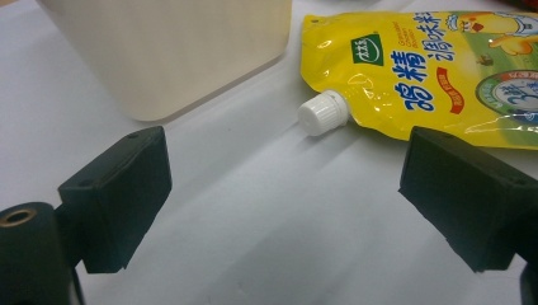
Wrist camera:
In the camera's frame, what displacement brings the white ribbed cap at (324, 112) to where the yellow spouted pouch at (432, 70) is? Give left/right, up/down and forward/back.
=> 2.9 inches to the right; 1.2 inches up; 1.0 inches forward
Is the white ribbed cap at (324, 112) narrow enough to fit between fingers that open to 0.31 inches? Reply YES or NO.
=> NO
